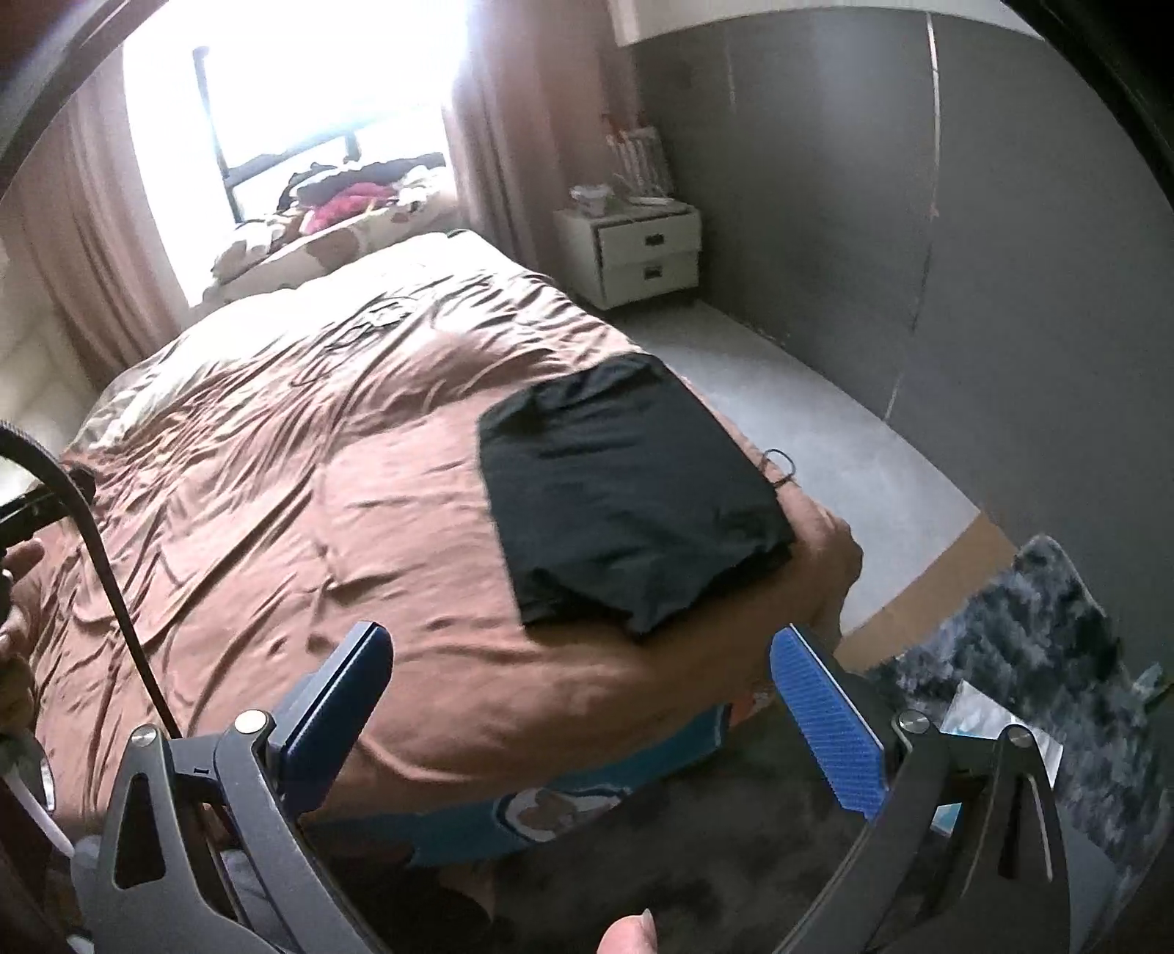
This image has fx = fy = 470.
(1) Does the pants stretch wider than 19 centimeters?
Solution: yes
(2) I need to know which of the pants and the white nightstand is farther from the camera.
Solution: the white nightstand
